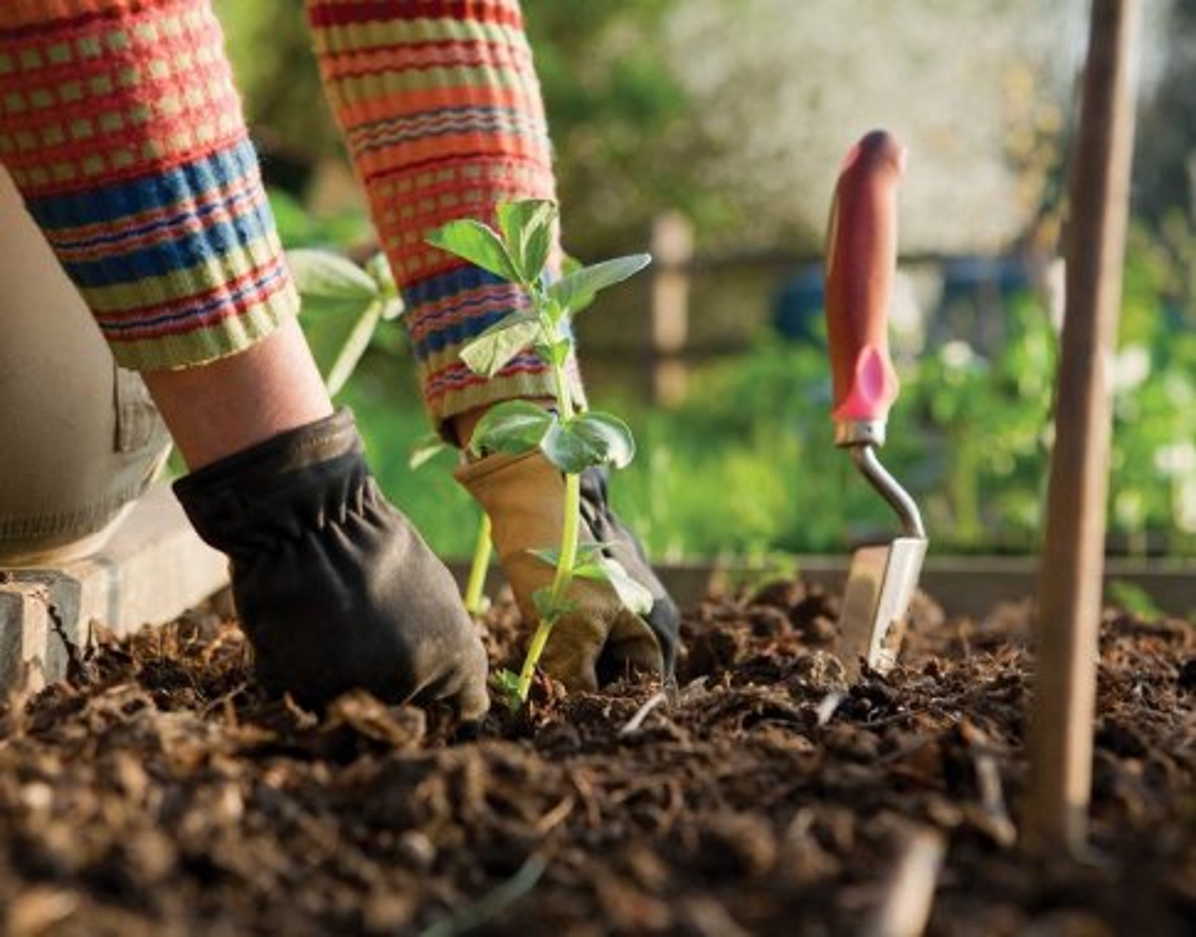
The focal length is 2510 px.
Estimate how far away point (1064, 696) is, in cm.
83.0
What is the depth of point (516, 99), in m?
1.224
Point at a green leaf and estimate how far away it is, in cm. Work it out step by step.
Pixel: (595, 279)
Endpoints: (553, 297), (649, 257)
Size in the image = √((649 - 553)² + (297 - 257)²) = 104 px
Actual size ≈ 4.4 cm
Distance = focal length × actual size / size in the image = 2510 × 4.4 / 104 = 106.2 cm
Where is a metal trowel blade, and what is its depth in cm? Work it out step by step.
Pixel: (879, 605)
Endpoints: (851, 681), (901, 538)
Size in the image = √((901 - 851)² + (681 - 538)²) = 151 px
Actual size ≈ 7.2 cm
Distance = focal length × actual size / size in the image = 2510 × 7.2 / 151 = 119.7 cm
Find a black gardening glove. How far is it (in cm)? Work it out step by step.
Pixel: (334, 575)
Endpoints: (230, 457), (467, 721)
Size in the image = √((467 - 230)² + (721 - 457)²) = 355 px
Actual size ≈ 14.2 cm
Distance = focal length × actual size / size in the image = 2510 × 14.2 / 355 = 100.4 cm
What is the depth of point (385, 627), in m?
1.004
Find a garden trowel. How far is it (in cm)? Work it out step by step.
Pixel: (871, 393)
Endpoints: (861, 141), (881, 669)
Size in the image = √((881 - 861)² + (669 - 141)²) = 528 px
Actual size ≈ 24.7 cm
Distance = focal length × actual size / size in the image = 2510 × 24.7 / 528 = 117.4 cm
